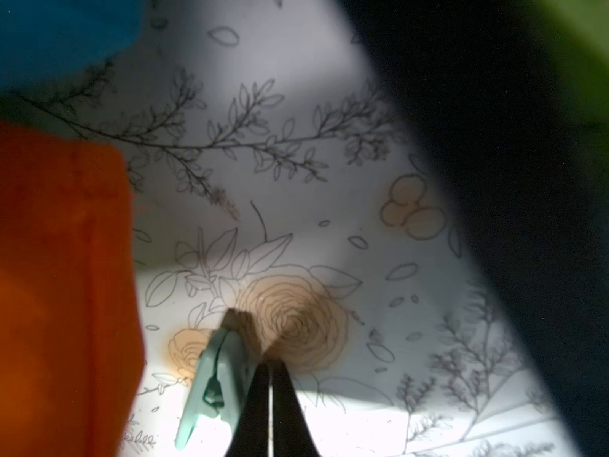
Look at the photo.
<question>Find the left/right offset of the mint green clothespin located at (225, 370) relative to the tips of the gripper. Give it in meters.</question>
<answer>0.015 left</answer>
